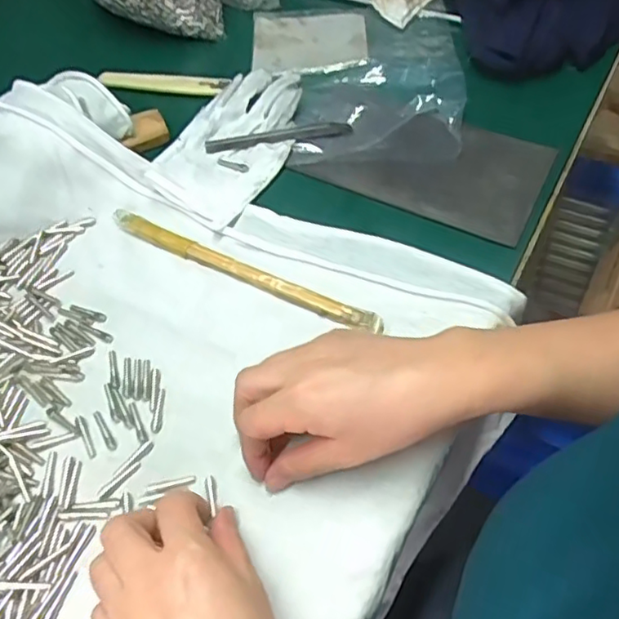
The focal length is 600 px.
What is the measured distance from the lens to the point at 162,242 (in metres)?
0.458

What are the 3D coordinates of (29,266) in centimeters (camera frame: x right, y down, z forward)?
(-21.1, -3.2, 45.3)

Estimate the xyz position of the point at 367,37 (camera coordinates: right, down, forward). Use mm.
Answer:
(57, -264, 582)

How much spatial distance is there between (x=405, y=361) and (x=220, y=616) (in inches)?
5.93

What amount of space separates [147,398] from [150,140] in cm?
24.0

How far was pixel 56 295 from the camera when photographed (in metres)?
0.441

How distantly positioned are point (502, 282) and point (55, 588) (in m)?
0.338

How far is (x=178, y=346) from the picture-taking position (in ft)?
1.358

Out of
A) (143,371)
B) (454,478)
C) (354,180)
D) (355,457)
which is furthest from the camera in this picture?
(354,180)

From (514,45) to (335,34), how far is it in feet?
0.558

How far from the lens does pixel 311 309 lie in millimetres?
421

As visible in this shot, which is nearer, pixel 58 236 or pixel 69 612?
pixel 69 612

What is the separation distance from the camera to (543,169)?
1.547 ft

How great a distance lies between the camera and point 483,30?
1.834ft

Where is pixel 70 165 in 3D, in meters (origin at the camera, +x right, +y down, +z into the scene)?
(-0.187, -0.113, 0.469)

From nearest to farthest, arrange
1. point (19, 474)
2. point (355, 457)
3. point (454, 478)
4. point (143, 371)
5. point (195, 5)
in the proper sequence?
point (355, 457), point (19, 474), point (143, 371), point (454, 478), point (195, 5)

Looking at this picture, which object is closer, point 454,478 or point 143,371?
point 143,371

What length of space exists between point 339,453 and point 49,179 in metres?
0.316

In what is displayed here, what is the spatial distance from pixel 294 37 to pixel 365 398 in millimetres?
432

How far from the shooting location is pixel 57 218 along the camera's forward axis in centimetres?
47.4

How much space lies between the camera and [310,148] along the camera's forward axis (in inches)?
19.91

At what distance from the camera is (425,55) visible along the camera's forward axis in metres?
0.549

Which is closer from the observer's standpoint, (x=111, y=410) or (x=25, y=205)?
(x=111, y=410)
